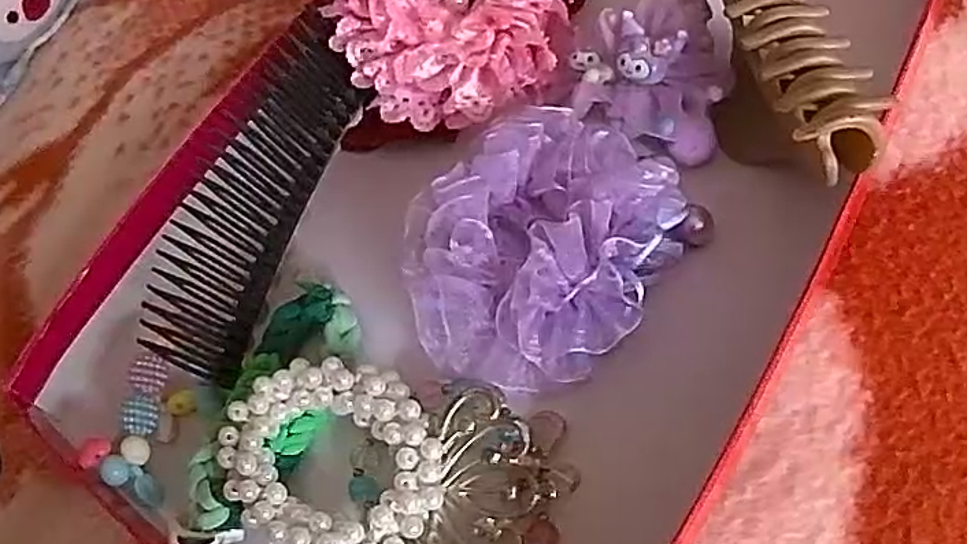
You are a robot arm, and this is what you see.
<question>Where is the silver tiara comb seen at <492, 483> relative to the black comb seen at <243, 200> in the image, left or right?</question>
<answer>right</answer>
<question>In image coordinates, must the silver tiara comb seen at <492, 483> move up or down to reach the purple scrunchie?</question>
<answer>up</answer>
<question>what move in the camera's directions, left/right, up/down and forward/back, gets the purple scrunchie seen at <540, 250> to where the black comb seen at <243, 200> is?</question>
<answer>left by 93 millimetres / up by 24 millimetres / forward by 73 millimetres</answer>
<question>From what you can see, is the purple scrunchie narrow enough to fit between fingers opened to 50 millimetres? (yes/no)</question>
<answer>no</answer>
